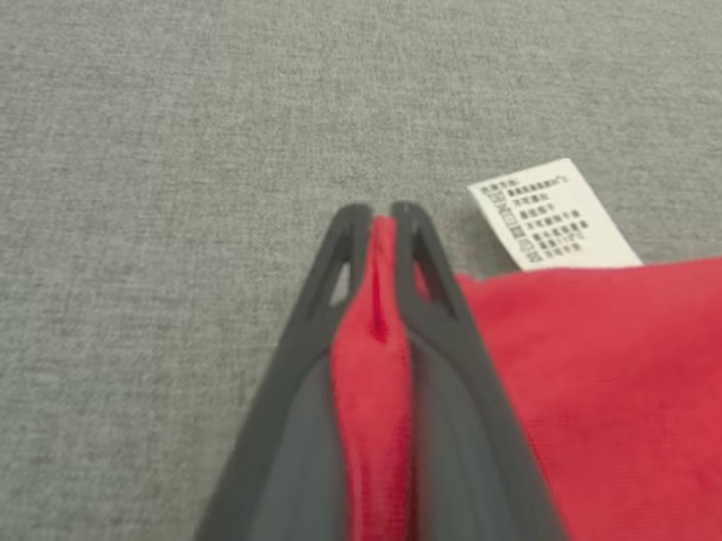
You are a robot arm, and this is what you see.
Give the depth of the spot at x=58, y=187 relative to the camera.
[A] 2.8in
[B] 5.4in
B
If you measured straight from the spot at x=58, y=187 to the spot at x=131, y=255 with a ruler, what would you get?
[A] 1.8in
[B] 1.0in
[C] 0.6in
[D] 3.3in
B
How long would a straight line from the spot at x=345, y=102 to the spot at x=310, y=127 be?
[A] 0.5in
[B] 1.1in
A
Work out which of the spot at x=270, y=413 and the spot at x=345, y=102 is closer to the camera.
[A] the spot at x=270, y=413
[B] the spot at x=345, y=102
A
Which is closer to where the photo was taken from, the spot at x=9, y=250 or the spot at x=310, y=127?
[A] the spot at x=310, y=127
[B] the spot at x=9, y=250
B
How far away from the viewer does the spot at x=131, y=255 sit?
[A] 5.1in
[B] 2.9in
A
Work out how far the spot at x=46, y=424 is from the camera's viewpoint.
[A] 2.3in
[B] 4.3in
B
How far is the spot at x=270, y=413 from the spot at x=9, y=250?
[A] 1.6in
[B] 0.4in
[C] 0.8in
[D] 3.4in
D
